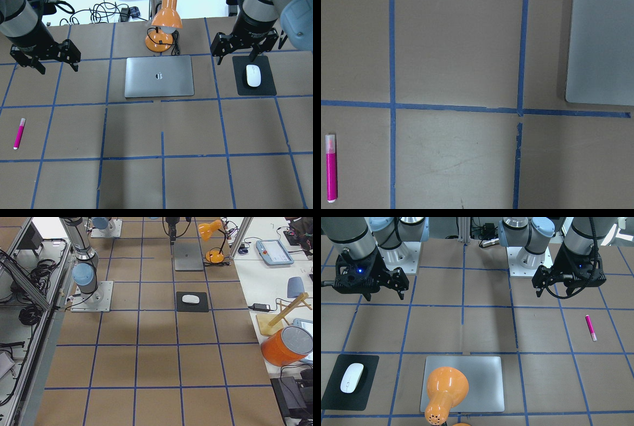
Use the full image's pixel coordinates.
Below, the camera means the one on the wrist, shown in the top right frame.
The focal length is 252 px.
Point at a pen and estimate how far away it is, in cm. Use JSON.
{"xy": [331, 168], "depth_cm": 48.2}
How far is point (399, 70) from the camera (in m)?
0.47
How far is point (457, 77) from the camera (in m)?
0.47
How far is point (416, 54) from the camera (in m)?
0.46
